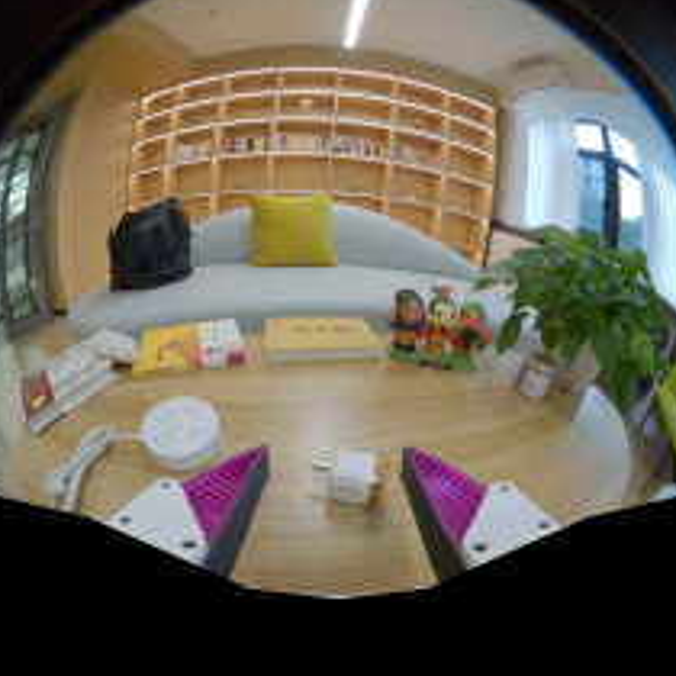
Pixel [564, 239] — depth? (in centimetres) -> Around 29.1 centimetres.
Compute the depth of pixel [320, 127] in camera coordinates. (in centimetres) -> Around 220.0 centimetres.
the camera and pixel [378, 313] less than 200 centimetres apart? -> Yep.
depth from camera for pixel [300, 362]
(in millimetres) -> Around 481 millimetres.
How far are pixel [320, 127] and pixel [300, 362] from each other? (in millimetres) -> Around 2741 millimetres.
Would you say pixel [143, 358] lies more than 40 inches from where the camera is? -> Nope.
